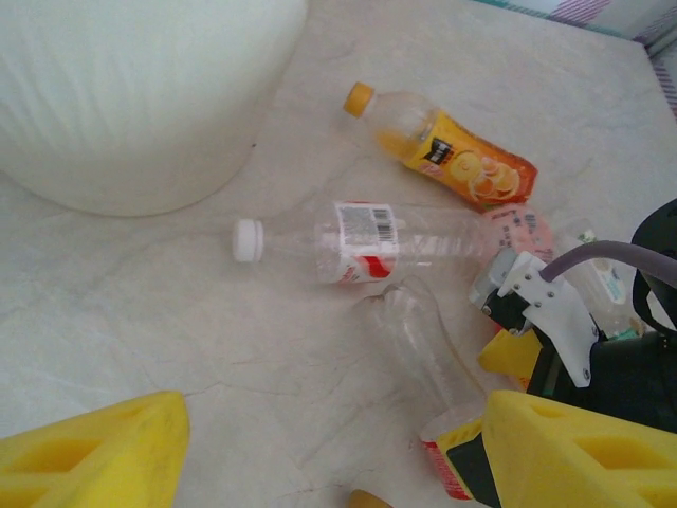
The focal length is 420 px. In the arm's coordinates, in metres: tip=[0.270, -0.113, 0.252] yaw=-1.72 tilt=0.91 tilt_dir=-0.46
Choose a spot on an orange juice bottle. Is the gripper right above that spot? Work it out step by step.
Orange juice bottle: pixel (450, 153)
Where the gripper would land: (215, 425)
Error right in the image ≈ 0.185 m
Error up in the image ≈ 0.235 m
Image right, in the arm's axes = (cos(yaw), sin(yaw)) = (cos(-1.72), sin(-1.72)) = (-0.149, -0.989)
Image up, in the arm's axes = (-sin(yaw), cos(yaw)) = (0.989, -0.149)
Move = error right × image right + error up × image up = 0.185 × (-0.149, -0.989) + 0.235 × (0.989, -0.149) = (0.205, -0.218) m
New position = tip + move = (0.270, -0.113) + (0.205, -0.218) = (0.475, -0.331) m
Distance to move = √(0.205² + (-0.218)²) = 0.299 m
Lined up (within 0.02 m)? 0.299 ≥ 0.02, so no
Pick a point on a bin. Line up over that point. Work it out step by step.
Bin: pixel (138, 95)
Where the gripper would land: (215, 425)
Error right in the image ≈ -0.065 m
Error up in the image ≈ 0.135 m
Image right, in the arm's axes = (cos(yaw), sin(yaw)) = (cos(-1.72), sin(-1.72)) = (-0.149, -0.989)
Image up, in the arm's axes = (-sin(yaw), cos(yaw)) = (0.989, -0.149)
Move = error right × image right + error up × image up = -0.065 × (-0.149, -0.989) + 0.135 × (0.989, -0.149) = (0.143, 0.044) m
New position = tip + move = (0.270, -0.113) + (0.143, 0.044) = (0.413, -0.069) m
Distance to move = √(0.143² + 0.044²) = 0.150 m
Lined up already (within 0.02 m)? 0.150 ≥ 0.02, so no
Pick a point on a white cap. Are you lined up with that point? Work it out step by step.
White cap: pixel (249, 241)
Where the gripper would land: (215, 425)
Error right in the image ≈ 0.007 m
Error up in the image ≈ 0.122 m
Image right, in the arm's axes = (cos(yaw), sin(yaw)) = (cos(-1.72), sin(-1.72)) = (-0.149, -0.989)
Image up, in the arm's axes = (-sin(yaw), cos(yaw)) = (0.989, -0.149)
Move = error right × image right + error up × image up = 0.007 × (-0.149, -0.989) + 0.122 × (0.989, -0.149) = (0.120, -0.025) m
New position = tip + move = (0.270, -0.113) + (0.120, -0.025) = (0.390, -0.138) m
Distance to move = √(0.120² + (-0.025)²) = 0.123 m
Lined up (within 0.02 m)? 0.123 ≥ 0.02, so no
